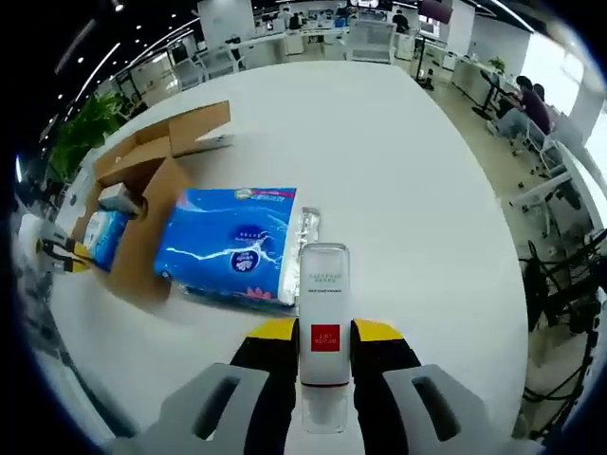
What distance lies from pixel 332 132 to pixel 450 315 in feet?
1.05

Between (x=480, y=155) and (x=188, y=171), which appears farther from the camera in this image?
(x=480, y=155)

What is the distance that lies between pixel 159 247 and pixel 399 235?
0.25 m

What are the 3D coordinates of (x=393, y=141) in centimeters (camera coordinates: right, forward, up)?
(12.8, 29.9, 15.3)

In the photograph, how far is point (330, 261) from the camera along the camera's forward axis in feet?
0.35

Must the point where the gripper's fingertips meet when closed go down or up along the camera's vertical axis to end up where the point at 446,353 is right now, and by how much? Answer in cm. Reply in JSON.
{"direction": "down", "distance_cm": 7.1}

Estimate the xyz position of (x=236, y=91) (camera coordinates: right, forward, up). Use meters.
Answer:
(-0.257, 0.479, 0.442)

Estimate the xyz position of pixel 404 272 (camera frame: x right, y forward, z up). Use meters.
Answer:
(0.091, 0.195, -0.043)

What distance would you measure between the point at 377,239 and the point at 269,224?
0.404ft

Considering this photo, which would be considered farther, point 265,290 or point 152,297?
point 152,297

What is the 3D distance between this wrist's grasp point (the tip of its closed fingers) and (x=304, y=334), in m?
0.04

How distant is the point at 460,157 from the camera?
0.928 feet

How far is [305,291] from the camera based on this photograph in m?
0.10

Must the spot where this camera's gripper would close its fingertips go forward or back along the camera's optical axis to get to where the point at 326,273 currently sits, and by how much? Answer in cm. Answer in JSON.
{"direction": "back", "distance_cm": 2.2}

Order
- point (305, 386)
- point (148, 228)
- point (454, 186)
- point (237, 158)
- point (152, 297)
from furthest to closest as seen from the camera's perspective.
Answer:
point (237, 158) → point (454, 186) → point (152, 297) → point (148, 228) → point (305, 386)

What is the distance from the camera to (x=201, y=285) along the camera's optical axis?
0.450 feet

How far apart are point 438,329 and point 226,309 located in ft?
0.73

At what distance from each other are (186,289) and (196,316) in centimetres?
3.4

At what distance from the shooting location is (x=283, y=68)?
0.57 metres

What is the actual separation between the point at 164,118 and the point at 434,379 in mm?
897

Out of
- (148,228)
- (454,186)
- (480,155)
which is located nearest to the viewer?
(148,228)

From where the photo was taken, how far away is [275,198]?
157 mm

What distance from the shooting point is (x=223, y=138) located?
322 millimetres

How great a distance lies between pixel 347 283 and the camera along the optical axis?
10.5 centimetres

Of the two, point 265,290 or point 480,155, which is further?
point 480,155

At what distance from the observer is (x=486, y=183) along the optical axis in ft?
0.83

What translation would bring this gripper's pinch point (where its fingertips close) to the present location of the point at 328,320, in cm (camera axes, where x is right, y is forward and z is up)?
(-0.6, -2.9, 0.8)
